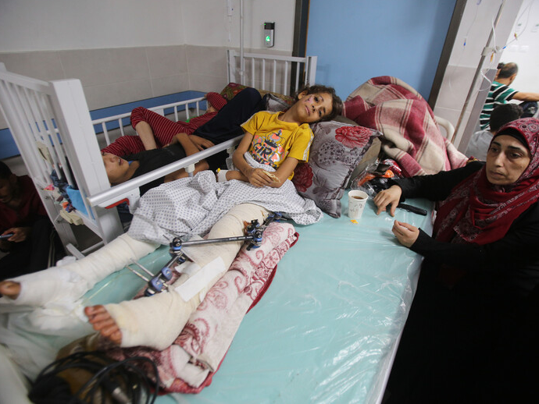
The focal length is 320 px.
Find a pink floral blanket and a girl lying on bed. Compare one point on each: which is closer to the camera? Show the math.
Pink floral blanket: at (218, 316), depth ≈ 83.6 cm
Girl lying on bed: at (187, 221), depth ≈ 110.8 cm
Depths: 83.6 < 110.8
Closer: pink floral blanket
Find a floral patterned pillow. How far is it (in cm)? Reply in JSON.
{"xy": [332, 163], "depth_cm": 138.4}
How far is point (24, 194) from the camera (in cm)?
143.7
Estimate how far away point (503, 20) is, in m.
1.639
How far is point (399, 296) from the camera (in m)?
0.964
